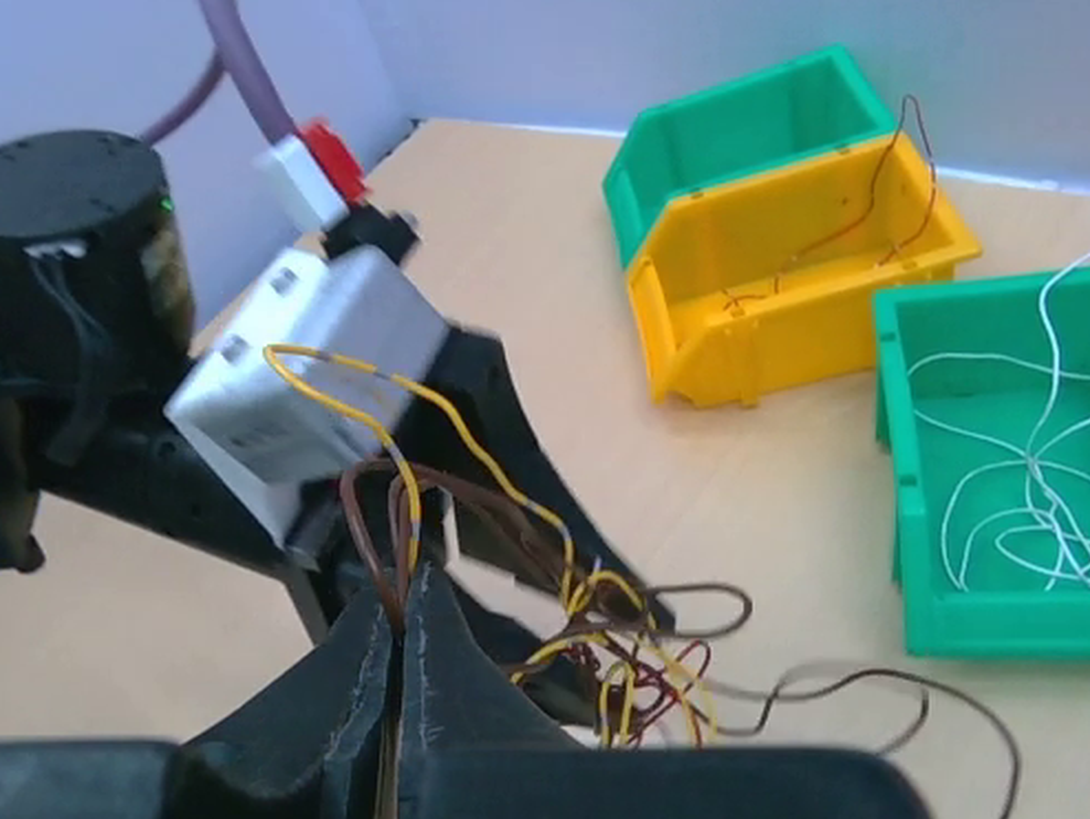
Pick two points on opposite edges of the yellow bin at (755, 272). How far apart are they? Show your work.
Real size ≈ 13.1 cm
Edge pixels: (769, 172), (833, 374)
Size in the image = √((833 − 769)² + (374 − 172)²) = 212 px
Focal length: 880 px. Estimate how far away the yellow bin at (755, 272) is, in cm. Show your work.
Distance from the camera = focal length × real size ÷ size in the image = 880 × 13.1 ÷ 212 = 54.4 cm
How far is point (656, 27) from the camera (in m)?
0.67
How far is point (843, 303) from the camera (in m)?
0.46
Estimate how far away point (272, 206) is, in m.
0.88
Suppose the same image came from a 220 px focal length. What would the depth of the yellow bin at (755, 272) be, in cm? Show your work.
Distance from the camera = focal length × real size ÷ size in the image = 220 × 13.1 ÷ 212 = 13.6 cm
